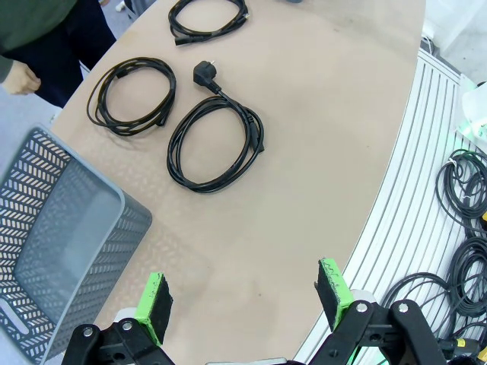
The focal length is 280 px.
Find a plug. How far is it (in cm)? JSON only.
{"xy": [205, 71], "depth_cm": 43.5}
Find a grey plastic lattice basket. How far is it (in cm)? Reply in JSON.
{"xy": [73, 230], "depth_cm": 40.5}
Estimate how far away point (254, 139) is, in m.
0.428
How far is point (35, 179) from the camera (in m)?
0.368
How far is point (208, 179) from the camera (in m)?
0.427
